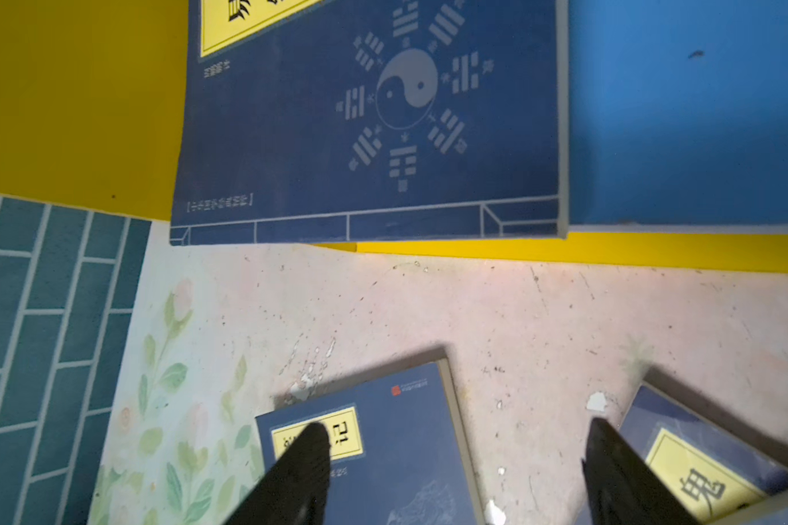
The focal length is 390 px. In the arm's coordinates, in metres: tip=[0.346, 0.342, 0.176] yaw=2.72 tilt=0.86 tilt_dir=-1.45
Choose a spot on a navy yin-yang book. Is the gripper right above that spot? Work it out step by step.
Navy yin-yang book: at (372, 67)
Going straight down, the gripper lands at: (587, 371)
Offset right in the picture ≈ -0.029 m
Offset up in the picture ≈ 0.105 m
Picture right, in the arm's axes = (cos(yaw), sin(yaw)) = (cos(2.72), sin(2.72)) = (-0.912, 0.409)
Picture up, in the arm's axes = (-sin(yaw), cos(yaw)) = (-0.409, -0.912)
Move = offset right · picture right + offset up · picture up = -0.029 · (-0.912, 0.409) + 0.105 · (-0.409, -0.912) = (-0.016, -0.108) m
Goal = tip + move = (0.346, 0.342) + (-0.016, -0.108) = (0.330, 0.234) m
Distance to move = √((-0.016)² + (-0.108)²) = 0.109 m
Lined up (within 0.02 m)? 0.109 ≥ 0.02, so no
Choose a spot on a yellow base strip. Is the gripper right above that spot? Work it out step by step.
Yellow base strip: at (724, 255)
Going straight down, the gripper lands at: (587, 371)
Offset right in the picture ≈ 0.074 m
Offset up in the picture ≈ 0.056 m
Picture right, in the arm's axes = (cos(yaw), sin(yaw)) = (cos(2.72), sin(2.72)) = (-0.912, 0.409)
Picture up, in the arm's axes = (-sin(yaw), cos(yaw)) = (-0.409, -0.912)
Move = offset right · picture right + offset up · picture up = 0.074 · (-0.912, 0.409) + 0.056 · (-0.409, -0.912) = (-0.090, -0.021) m
Goal = tip + move = (0.346, 0.342) + (-0.090, -0.021) = (0.256, 0.321) m
Distance to move = √((-0.090)² + (-0.021)²) = 0.092 m
Lined up (within 0.02 m)? 0.092 ≥ 0.02, so no
